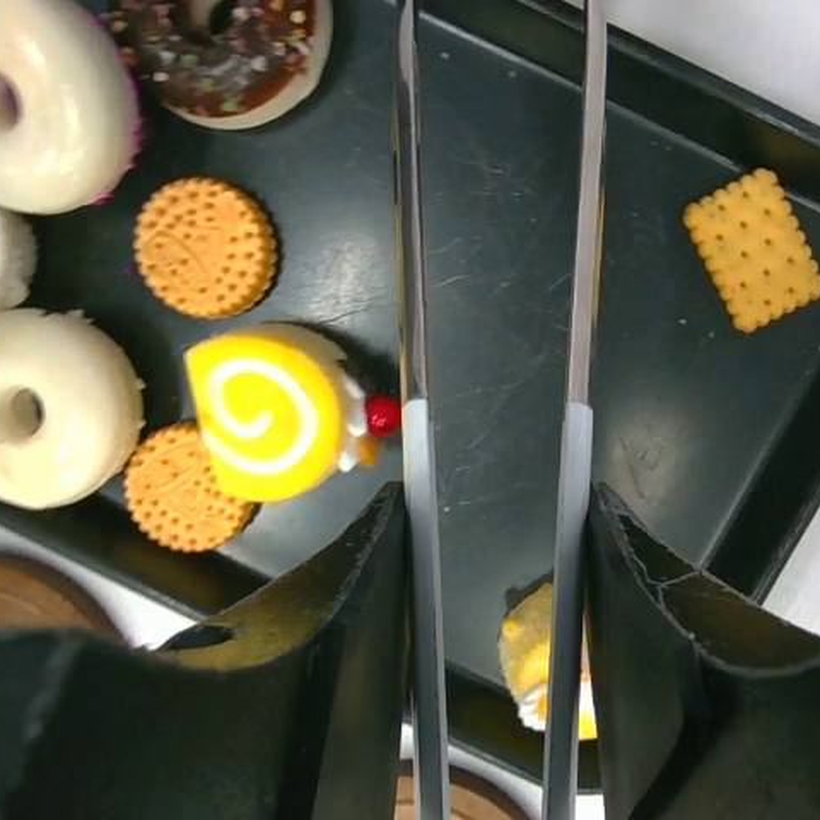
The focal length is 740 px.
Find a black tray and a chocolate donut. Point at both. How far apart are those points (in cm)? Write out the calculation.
Black tray: at (735, 410), depth ≈ 26.3 cm
Chocolate donut: at (231, 76), depth ≈ 22.8 cm
Gap across the image ≈ 19.7 cm
Depth gap = 26.3 − 22.8 = 3.5 cm
Straight-line distance = √(gap across the image² + depth gap²) = √(19.7² + 3.5²) = 20.0 cm
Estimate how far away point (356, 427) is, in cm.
24.7
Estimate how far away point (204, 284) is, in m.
0.26
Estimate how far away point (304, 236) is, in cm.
26.4
